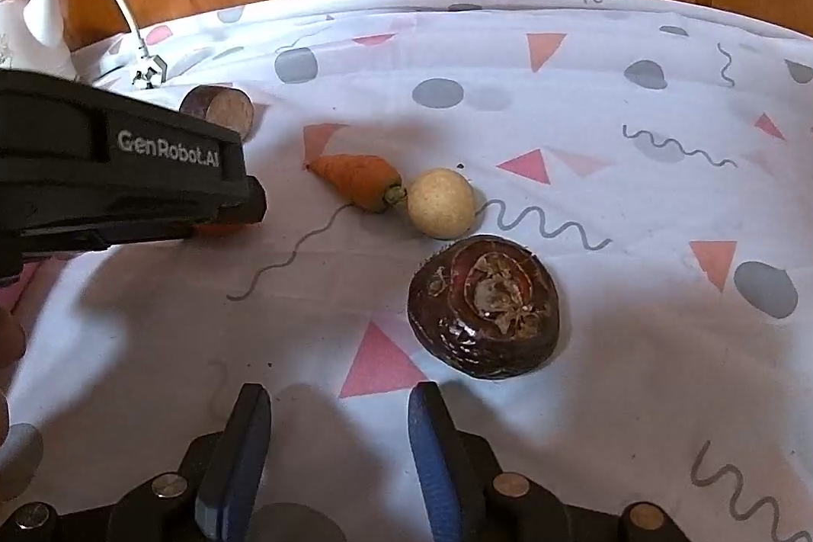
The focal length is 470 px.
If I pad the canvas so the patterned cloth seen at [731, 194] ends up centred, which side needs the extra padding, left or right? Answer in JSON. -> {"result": "right"}
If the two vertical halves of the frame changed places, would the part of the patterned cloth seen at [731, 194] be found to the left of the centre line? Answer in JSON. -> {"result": "yes"}
